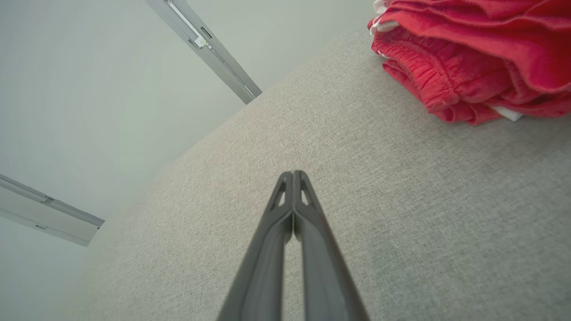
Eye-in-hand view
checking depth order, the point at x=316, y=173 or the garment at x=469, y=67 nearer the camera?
The garment at x=469, y=67
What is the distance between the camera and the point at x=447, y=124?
Around 15 cm
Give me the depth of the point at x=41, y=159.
Around 73 cm
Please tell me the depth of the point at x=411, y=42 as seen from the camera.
Around 16 cm
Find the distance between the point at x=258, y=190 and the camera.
Around 23 cm
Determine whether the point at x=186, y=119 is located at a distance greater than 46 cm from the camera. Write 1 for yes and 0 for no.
1
